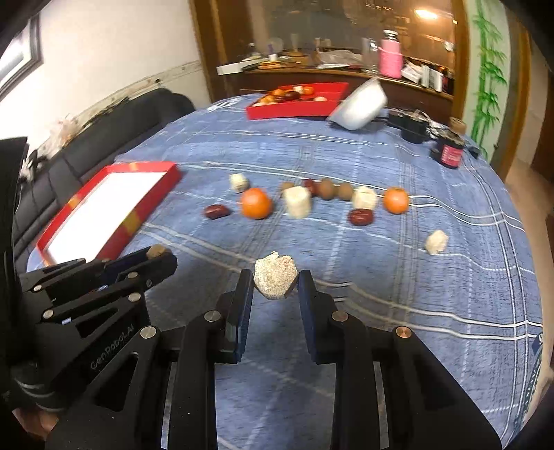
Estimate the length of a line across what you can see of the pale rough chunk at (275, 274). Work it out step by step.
Physical size ≈ 2.8 cm
Opposite edges: (275, 251), (275, 299)
Size in the image = 299 - 251 = 48 px
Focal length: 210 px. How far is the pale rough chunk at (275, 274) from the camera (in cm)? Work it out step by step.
Distance from the camera = focal length · physical size / size in the image = 210 · 2.8 / 48 = 12.2 cm
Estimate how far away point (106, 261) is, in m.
0.120
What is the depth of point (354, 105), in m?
0.312
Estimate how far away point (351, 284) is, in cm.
17.1
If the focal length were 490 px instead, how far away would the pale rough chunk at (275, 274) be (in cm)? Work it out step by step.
Distance from the camera = focal length · physical size / size in the image = 490 · 2.8 / 48 = 28.6 cm
